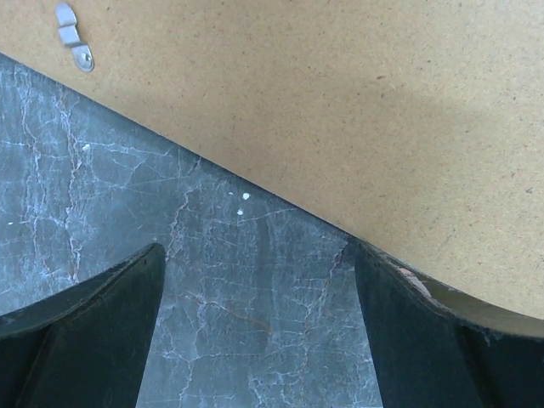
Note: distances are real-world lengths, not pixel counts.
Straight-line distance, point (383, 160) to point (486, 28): 56 mm.
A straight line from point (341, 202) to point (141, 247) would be 90 mm long.
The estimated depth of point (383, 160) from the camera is 144 mm.
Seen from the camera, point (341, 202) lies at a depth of 150 mm.
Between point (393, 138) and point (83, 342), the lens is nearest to point (83, 342).
